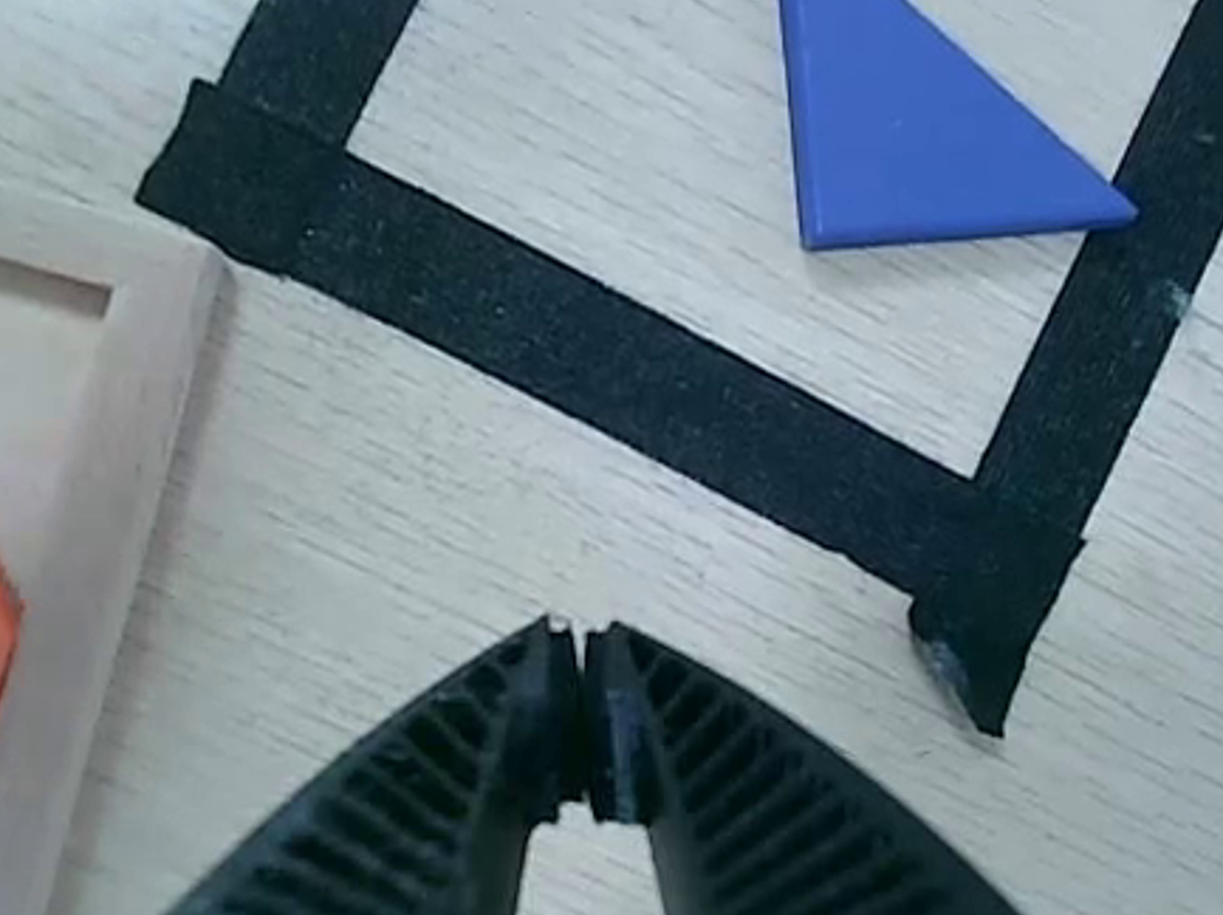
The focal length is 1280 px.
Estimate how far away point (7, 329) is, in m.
0.171
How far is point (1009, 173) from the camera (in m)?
0.178
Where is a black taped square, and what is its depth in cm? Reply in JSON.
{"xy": [617, 368], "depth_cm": 18.0}
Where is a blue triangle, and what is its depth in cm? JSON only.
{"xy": [913, 111], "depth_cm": 17.7}
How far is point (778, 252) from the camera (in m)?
0.183
